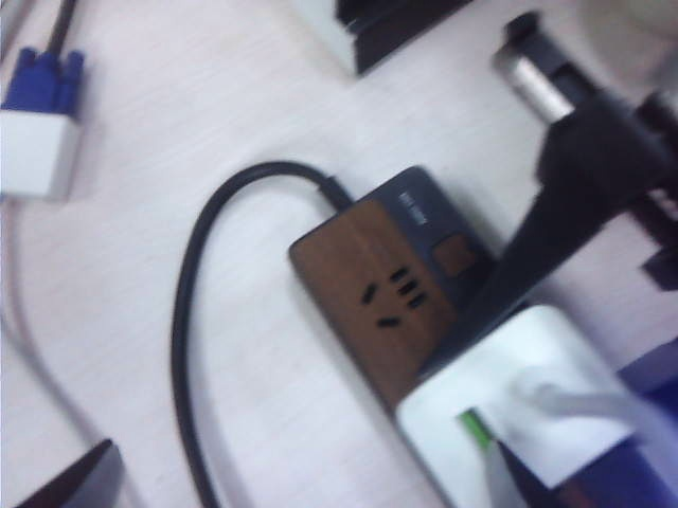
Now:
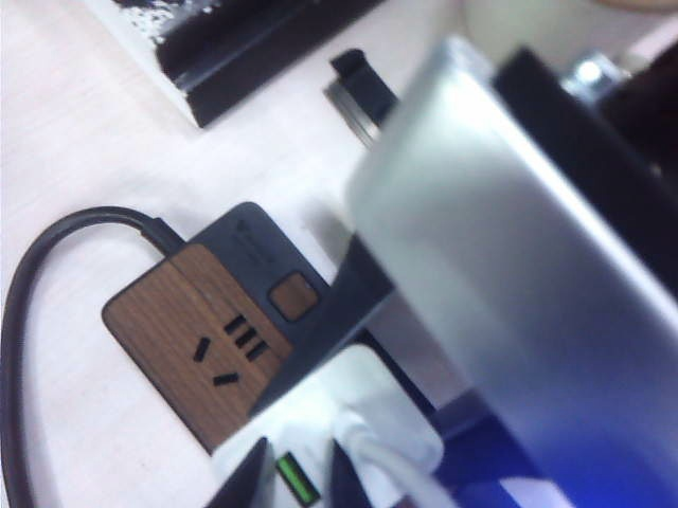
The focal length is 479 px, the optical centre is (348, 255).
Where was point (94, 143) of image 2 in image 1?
[263, 90]
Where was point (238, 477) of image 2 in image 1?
on the gripper
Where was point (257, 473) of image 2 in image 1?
on the gripper
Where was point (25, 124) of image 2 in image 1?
[207, 72]
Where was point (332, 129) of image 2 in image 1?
[472, 84]
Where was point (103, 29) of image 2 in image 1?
out of view
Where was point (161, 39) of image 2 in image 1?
out of view
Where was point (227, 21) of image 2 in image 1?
out of view
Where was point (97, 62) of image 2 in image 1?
[268, 22]
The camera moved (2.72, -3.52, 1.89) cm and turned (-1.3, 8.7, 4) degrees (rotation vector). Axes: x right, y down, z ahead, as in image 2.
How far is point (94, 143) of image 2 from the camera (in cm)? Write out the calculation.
Match in image 1: (263, 90)
Lens distortion: small
With the camera's turn undone = (263, 90) rotated by (1.3, -8.7, -4) degrees = (172, 80)
Parallax in x = 172 − 94 = 78 px
Pixels from centre = 172 − 348 = -176 px
Depth = (focal length × move right − pixels from centre × move ahead) ÷ parallax = (479 × 2.72 − (-176) × 1.89) ÷ 78 = (1302.88 − (-332.64)) ÷ 78 = 1635.52 ÷ 78 = 21.0 cm
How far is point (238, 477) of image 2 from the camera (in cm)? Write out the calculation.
Match in image 1: it moves with the camera, so can't triangulate
Depth ≈ 8.1 cm
